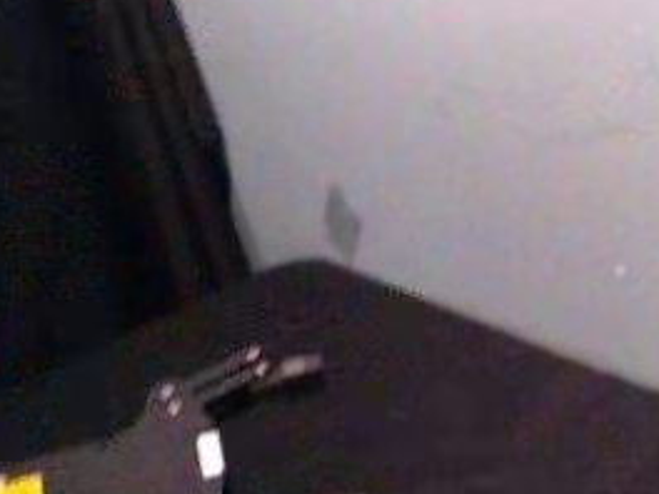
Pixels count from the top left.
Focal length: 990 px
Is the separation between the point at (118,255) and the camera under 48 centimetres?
no
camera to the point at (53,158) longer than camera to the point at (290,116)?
yes
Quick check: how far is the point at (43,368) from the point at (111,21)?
36.6 centimetres
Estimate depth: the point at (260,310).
85.8 centimetres
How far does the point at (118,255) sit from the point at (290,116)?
30.1 centimetres
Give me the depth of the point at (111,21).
96.6 centimetres
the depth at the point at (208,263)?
107.0 centimetres
